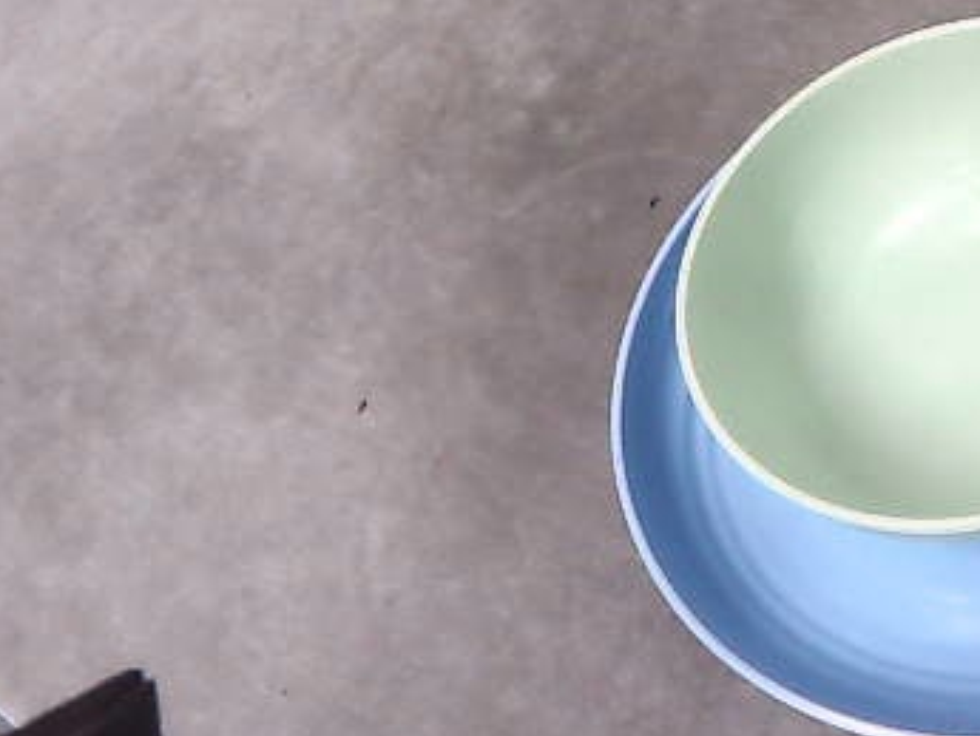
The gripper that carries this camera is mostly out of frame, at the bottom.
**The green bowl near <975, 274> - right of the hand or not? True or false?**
True.

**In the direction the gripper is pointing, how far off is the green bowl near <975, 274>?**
The green bowl near <975, 274>: 0.244 m.

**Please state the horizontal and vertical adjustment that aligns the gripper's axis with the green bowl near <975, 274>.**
Shift 0.097 m to the right and 0.024 m down.

